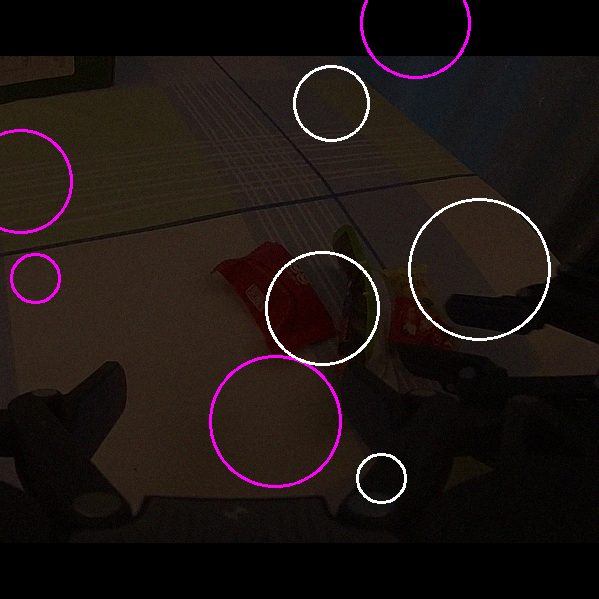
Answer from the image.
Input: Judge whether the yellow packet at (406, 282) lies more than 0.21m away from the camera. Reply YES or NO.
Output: YES
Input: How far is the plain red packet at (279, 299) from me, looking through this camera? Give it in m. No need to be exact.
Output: 0.23m
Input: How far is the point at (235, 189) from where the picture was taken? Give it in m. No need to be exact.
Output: 0.30m
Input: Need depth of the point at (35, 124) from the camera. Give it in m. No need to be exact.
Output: 0.30m
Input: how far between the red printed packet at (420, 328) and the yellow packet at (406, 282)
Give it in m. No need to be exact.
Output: 0.04m
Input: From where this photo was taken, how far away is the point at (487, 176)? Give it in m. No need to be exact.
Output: 1.02m
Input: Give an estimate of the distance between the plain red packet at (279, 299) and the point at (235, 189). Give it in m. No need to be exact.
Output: 0.11m
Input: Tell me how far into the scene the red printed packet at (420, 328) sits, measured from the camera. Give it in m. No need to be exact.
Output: 0.25m
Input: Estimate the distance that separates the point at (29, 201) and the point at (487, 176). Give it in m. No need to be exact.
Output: 1.01m
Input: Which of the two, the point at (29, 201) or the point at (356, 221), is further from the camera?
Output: the point at (356, 221)
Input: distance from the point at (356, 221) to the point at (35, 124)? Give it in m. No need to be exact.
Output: 0.25m
